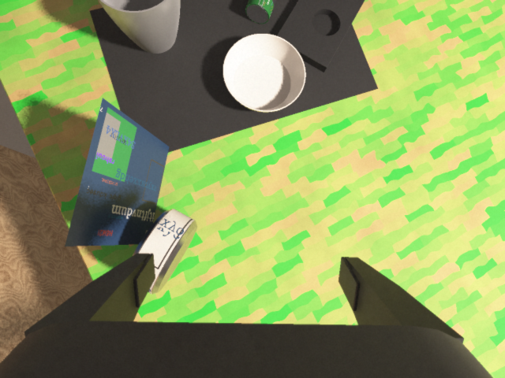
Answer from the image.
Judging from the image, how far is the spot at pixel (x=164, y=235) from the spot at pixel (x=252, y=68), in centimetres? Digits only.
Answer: 24.3
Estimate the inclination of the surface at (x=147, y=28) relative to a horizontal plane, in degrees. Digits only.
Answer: 83
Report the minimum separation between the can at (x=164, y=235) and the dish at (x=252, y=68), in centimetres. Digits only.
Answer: 14.6
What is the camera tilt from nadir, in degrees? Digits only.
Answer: 9
